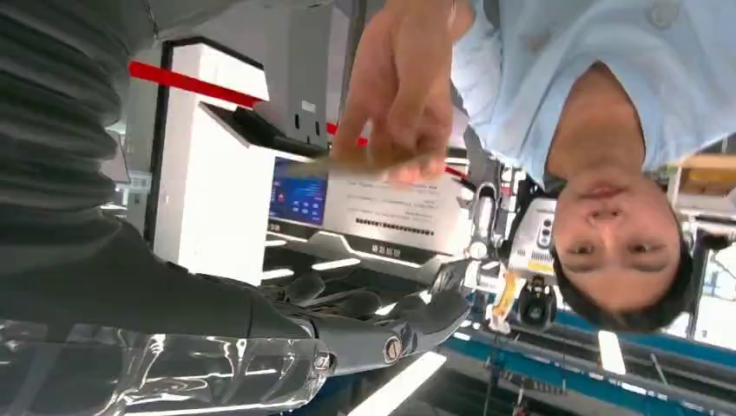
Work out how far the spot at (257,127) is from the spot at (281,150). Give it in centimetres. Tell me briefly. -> Looks like 12.1 centimeters.
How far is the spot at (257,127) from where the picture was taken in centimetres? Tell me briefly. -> Around 111.5 centimeters.
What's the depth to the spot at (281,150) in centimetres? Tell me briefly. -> 106.8 centimeters from the camera.
